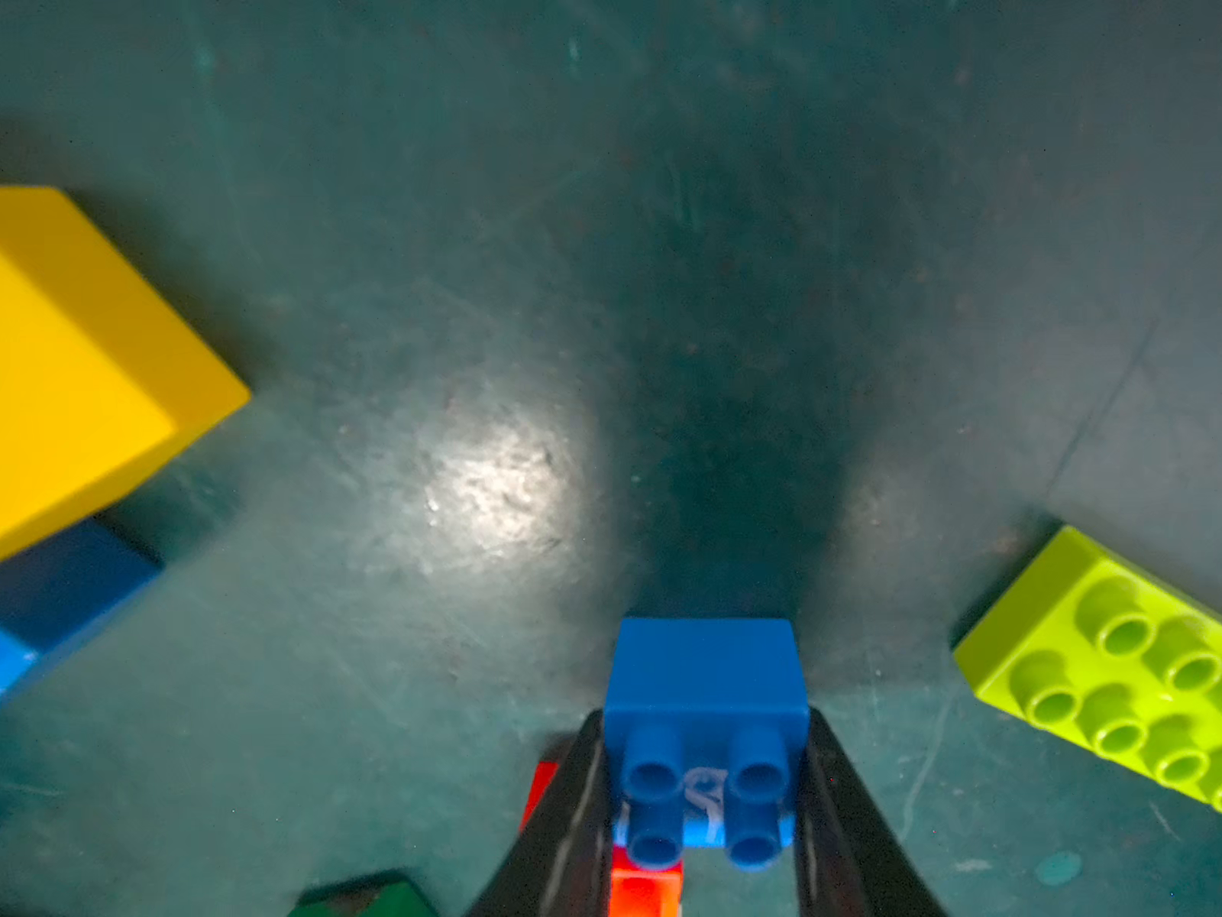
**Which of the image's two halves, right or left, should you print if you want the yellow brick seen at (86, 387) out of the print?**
right

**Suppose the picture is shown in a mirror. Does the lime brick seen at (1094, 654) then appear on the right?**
no

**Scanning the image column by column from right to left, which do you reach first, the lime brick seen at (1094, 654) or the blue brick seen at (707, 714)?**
the lime brick

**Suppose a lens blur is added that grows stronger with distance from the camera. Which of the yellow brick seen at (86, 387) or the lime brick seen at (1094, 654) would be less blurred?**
the yellow brick

